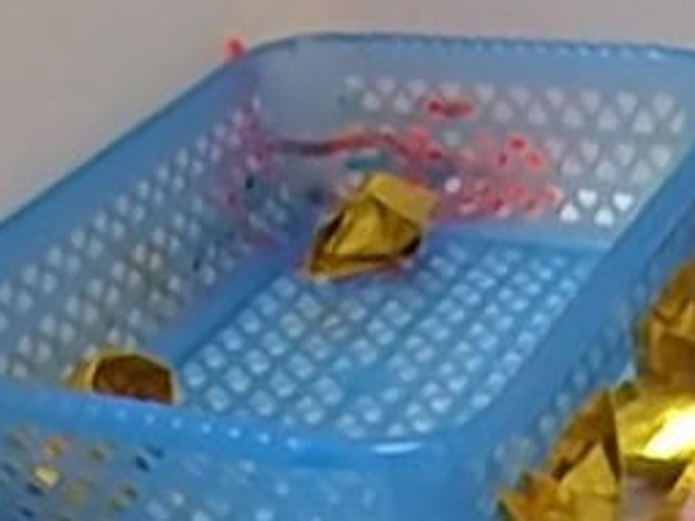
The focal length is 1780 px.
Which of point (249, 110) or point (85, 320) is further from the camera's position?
point (249, 110)

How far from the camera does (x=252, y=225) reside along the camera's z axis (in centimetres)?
79.5

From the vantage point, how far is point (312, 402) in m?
0.673

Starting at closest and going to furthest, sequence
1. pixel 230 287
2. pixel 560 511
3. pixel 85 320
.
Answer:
pixel 560 511
pixel 85 320
pixel 230 287

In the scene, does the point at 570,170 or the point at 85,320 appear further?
the point at 570,170

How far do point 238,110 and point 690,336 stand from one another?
0.235 meters

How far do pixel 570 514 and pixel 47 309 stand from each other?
224 mm

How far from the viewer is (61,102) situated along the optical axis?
0.742 meters

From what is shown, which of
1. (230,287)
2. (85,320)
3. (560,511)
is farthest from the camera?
(230,287)

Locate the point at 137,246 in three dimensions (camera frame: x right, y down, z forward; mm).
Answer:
(-85, -6, 718)

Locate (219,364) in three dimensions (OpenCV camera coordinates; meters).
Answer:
(-0.051, 0.041, 0.710)

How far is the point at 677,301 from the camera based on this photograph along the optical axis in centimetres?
66.6

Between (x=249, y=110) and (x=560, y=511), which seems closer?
(x=560, y=511)

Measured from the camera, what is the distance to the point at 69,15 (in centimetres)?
74.0

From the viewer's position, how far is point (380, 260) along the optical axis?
0.768 metres

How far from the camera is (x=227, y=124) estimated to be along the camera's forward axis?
0.777 meters

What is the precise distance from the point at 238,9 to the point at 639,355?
0.288m

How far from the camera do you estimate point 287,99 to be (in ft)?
2.665

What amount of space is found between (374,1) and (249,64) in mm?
63

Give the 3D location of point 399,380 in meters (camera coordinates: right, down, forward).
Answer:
(0.020, 0.046, 0.683)

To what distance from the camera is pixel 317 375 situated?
2.278 ft

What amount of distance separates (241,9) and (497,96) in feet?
0.438

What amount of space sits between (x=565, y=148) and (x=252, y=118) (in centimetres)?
14.0
